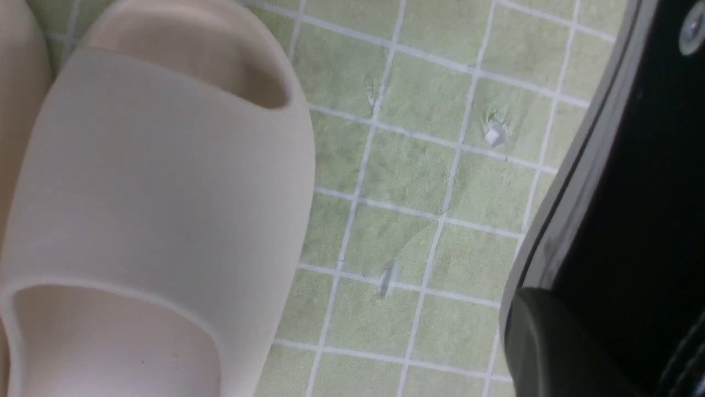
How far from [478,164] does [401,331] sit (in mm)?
101

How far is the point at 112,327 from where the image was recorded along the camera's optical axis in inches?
8.84

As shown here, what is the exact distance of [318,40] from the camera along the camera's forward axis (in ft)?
0.836

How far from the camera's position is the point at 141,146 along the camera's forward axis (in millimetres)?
176

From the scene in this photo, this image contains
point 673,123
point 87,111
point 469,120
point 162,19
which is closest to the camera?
point 673,123

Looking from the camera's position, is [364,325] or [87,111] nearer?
[87,111]

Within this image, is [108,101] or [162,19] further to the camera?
[162,19]

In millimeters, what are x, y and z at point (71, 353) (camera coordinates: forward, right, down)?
(217, -122, 65)

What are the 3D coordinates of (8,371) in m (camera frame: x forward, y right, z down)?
(0.210, -0.145, 0.071)

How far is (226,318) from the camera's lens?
179 mm

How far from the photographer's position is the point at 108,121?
0.579 ft

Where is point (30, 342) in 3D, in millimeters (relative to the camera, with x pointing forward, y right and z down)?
(188, -121, 53)

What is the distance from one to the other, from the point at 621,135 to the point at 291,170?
13.9 cm

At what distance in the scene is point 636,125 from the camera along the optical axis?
0.101m

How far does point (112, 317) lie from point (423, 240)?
157mm

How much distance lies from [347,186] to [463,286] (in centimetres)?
8.7

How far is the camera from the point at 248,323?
0.195 meters

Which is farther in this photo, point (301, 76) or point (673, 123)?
point (301, 76)

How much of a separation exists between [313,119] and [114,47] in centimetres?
9.5

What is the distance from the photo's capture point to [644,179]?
0.100 metres

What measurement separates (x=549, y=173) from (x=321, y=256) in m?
0.138

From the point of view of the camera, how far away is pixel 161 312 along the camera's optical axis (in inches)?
9.09

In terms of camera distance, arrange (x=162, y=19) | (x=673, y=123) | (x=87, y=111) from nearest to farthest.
(x=673, y=123) → (x=87, y=111) → (x=162, y=19)
